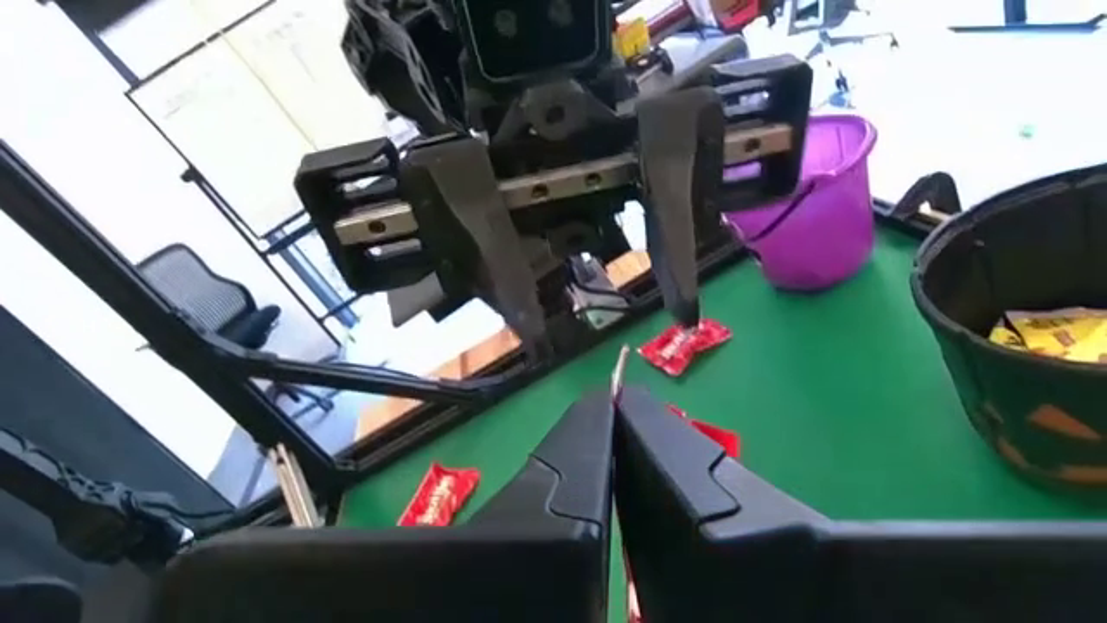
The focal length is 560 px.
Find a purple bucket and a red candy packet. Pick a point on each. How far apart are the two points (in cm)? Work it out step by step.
Purple bucket: at (805, 234), depth ≈ 51.8 cm
Red candy packet: at (670, 352), depth ≈ 60.5 cm
Gap across the image ≈ 15.8 cm
Depth gap = 60.5 - 51.8 = 8.7 cm
Total distance = sqrt(gap across the image^2 + depth gap^2) = sqrt(15.8^2 + 8.7^2) = 18.0 cm
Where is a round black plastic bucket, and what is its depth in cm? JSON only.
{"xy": [1012, 256], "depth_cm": 36.8}
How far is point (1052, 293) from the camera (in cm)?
37.6
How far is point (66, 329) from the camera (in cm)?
232.2
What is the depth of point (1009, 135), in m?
2.02
